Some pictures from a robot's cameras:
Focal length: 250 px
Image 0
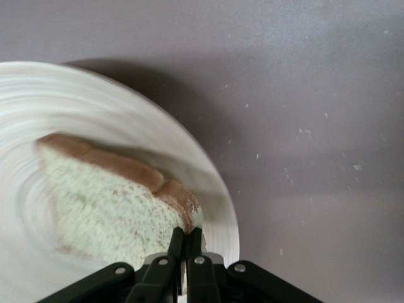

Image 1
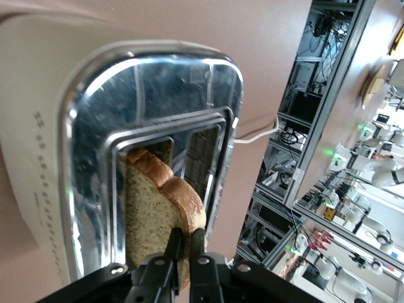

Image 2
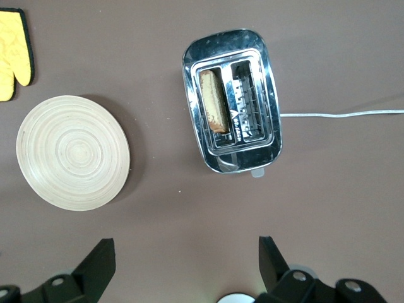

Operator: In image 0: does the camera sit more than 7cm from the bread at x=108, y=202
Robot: yes
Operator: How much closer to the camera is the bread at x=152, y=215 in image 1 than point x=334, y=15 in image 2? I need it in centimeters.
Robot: 39.0cm
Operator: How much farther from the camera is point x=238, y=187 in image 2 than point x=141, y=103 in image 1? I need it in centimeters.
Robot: 51.6cm
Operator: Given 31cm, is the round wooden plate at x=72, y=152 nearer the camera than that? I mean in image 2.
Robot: no
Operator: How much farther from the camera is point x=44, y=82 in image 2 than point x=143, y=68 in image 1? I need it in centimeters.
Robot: 51.5cm
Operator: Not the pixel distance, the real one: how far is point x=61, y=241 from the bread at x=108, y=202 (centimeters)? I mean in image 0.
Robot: about 8.3cm
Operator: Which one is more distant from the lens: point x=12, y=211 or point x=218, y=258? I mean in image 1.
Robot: point x=12, y=211
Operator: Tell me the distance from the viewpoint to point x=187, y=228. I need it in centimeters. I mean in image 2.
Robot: about 68.0cm
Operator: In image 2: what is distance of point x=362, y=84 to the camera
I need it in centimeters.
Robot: about 57.0cm
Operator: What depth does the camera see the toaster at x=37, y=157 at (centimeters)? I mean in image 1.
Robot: about 14.4cm
